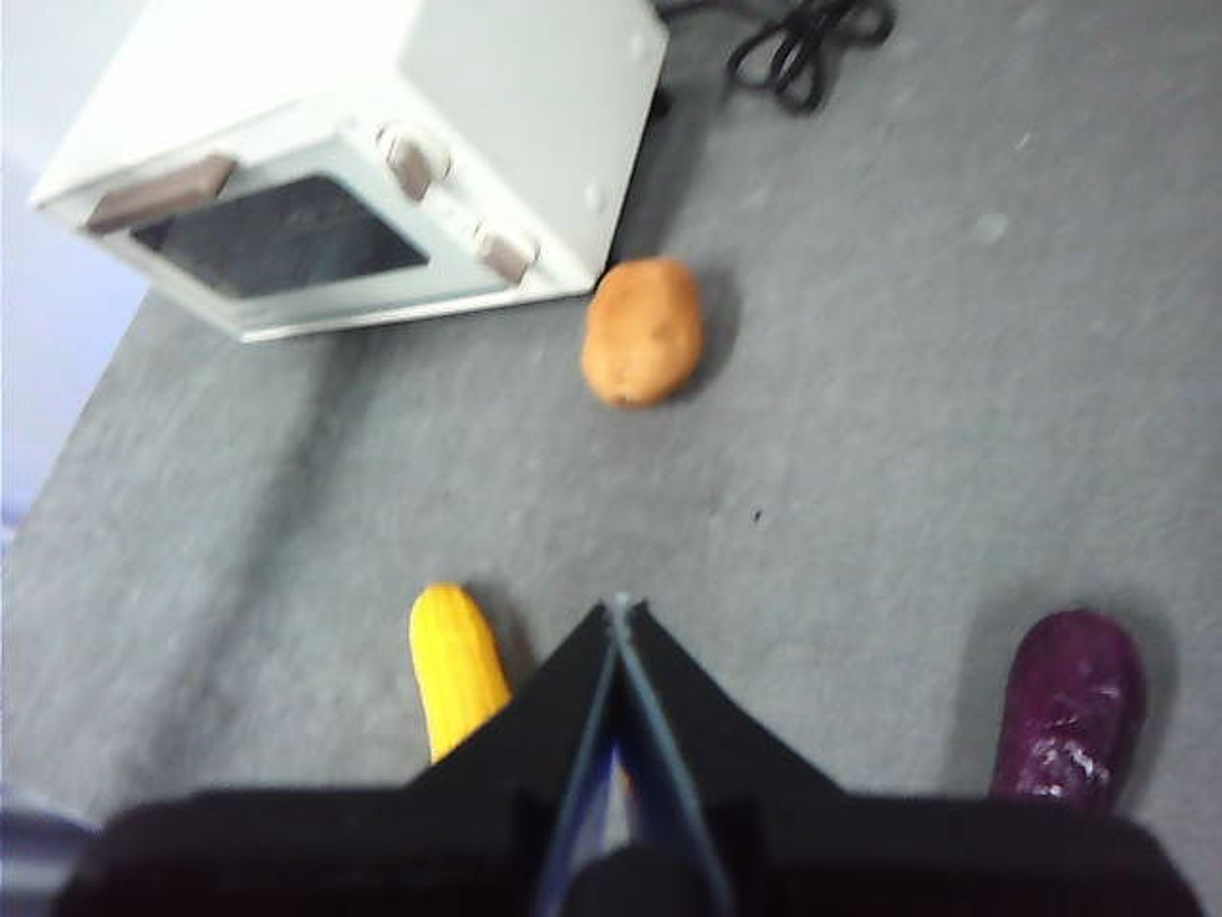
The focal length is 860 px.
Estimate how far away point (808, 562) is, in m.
0.394
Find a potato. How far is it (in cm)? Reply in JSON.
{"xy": [644, 331], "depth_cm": 44.1}
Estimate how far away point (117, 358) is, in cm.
88.6
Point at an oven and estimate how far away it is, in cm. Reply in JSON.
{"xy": [365, 144], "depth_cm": 43.4}
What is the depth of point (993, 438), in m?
0.375
